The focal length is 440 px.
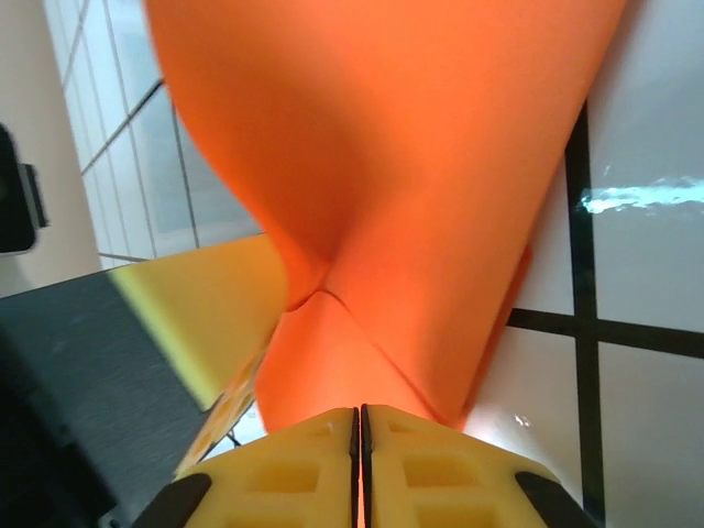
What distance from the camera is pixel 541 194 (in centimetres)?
7.5

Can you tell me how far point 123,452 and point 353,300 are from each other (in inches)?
2.51

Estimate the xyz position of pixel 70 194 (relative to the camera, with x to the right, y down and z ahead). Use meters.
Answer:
(-0.400, -0.106, 0.613)

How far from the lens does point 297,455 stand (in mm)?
70

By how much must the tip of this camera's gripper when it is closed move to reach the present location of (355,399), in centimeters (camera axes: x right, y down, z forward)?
(-0.1, 0.2, 2.9)

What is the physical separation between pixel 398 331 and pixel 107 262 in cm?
50.4

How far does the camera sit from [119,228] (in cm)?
40.6

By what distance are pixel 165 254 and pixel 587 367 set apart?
27.2 centimetres

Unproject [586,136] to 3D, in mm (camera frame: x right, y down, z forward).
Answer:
(37, -21, 68)

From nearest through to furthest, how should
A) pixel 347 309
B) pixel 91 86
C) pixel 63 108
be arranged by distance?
1. pixel 347 309
2. pixel 91 86
3. pixel 63 108

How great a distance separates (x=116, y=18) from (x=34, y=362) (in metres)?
0.26

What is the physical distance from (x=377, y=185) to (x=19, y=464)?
10.6 cm

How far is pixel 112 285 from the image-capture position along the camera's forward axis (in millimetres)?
89

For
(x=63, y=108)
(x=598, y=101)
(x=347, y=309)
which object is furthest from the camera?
(x=63, y=108)

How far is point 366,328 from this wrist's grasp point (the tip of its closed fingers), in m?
0.03

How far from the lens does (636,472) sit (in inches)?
2.85

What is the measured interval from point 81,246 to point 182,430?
2.112ft

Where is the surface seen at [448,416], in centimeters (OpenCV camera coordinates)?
(2.3, 3.5, 10.3)

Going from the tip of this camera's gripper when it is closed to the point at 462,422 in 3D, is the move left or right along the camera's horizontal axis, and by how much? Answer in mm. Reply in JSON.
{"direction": "right", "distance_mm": 24}

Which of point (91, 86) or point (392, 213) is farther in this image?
point (91, 86)

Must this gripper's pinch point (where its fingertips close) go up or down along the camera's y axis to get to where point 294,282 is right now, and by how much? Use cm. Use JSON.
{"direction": "up", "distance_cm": 3.1}

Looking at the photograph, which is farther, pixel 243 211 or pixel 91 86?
pixel 91 86

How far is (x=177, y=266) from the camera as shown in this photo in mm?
93

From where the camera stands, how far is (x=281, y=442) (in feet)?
0.24

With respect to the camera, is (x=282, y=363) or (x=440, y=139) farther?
(x=282, y=363)

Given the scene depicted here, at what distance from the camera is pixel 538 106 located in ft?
0.23

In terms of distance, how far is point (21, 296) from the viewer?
0.10 m
